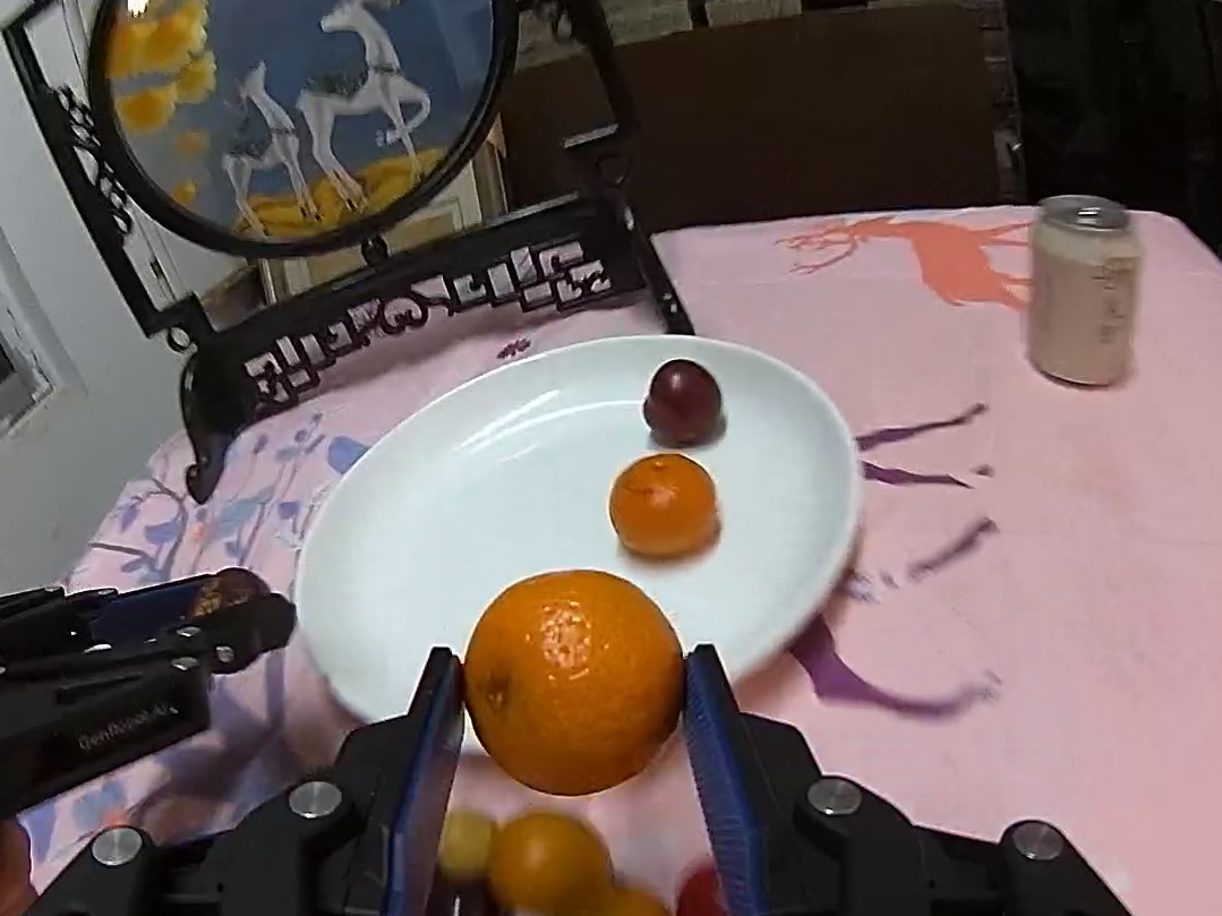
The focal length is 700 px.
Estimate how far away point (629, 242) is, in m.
0.460
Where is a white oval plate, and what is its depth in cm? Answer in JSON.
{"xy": [477, 494], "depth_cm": 36.8}
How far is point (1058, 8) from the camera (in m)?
0.603
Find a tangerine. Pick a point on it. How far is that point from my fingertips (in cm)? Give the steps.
Where the fingertips would meet: pixel (584, 682), depth ~ 12.9 cm
Tangerine: pixel (572, 668), depth ~ 11.0 cm
Ahead = object depth - fingertip depth = 11.0 - 12.9 = -1.9 cm
Right of the fingertips ~ -0.2 cm
Down from the fingertips ~ -0.8 cm
Distance = sqrt(ahead**2 + right**2 + down**2) = sqrt((-1.9)**2 + (-0.2)**2 + (-0.8)**2) = 2.1 cm
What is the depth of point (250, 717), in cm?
29.1
